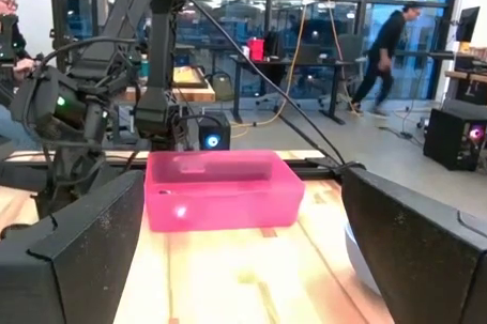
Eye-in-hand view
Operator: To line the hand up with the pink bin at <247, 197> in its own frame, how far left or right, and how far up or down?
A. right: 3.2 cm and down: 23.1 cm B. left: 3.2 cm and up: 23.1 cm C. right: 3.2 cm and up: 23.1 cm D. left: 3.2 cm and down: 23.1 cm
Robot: A
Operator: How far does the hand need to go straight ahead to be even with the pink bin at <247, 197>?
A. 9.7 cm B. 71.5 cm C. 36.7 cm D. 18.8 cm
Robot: C
